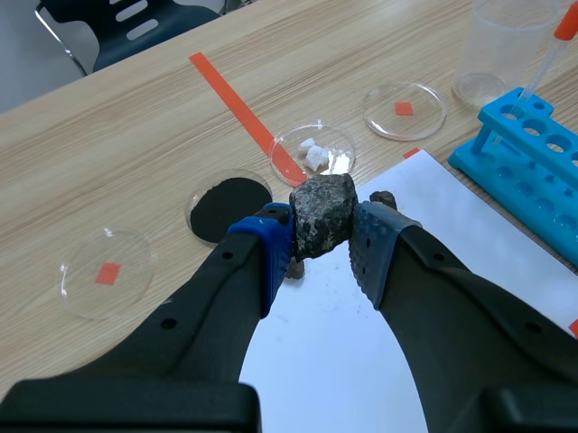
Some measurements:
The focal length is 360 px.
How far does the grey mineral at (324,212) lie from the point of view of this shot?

5.2 inches

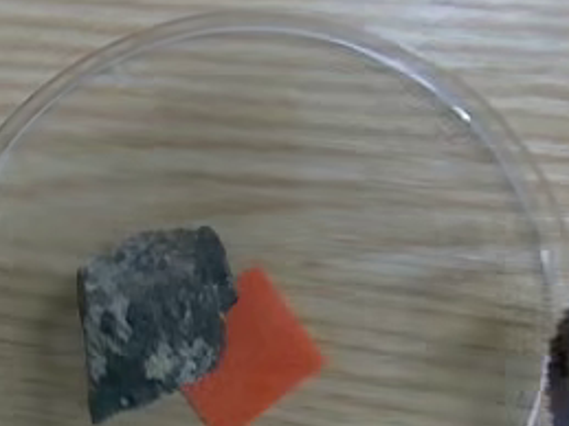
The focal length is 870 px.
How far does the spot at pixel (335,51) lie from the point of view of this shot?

5.2 inches

